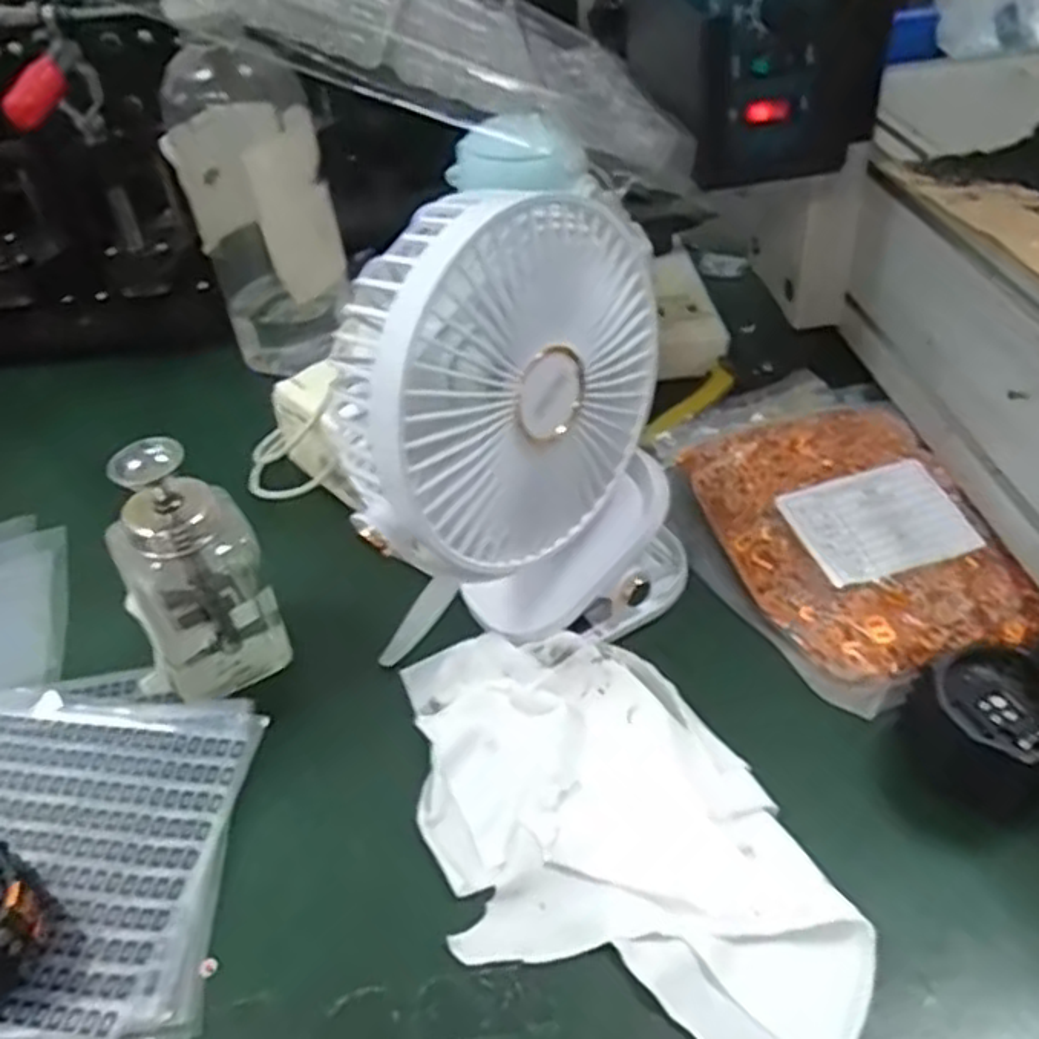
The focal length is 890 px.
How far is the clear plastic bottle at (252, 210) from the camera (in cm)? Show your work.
Endpoints: (190, 43), (300, 371)
Physical size ≈ 22.5 cm
Size in the image = √((300 − 190)² + (371 − 43)²) = 346 px
Depth = focal length × physical size ÷ size in the image = 890 × 22.5 ÷ 346 = 57.9 cm
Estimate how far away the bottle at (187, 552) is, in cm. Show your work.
Endpoints: (152, 436), (229, 697)
Physical size ≈ 11.7 cm
Size in the image = √((229 − 152)² + (697 − 436)²) = 272 px
Depth = focal length × physical size ÷ size in the image = 890 × 11.7 ÷ 272 = 38.3 cm
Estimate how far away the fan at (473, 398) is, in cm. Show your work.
Endpoints: (425, 204), (425, 636)
Physical size ≈ 18.1 cm
Size in the image = 636 − 204 = 432 px
Depth = focal length × physical size ÷ size in the image = 890 × 18.1 ÷ 432 = 37.3 cm
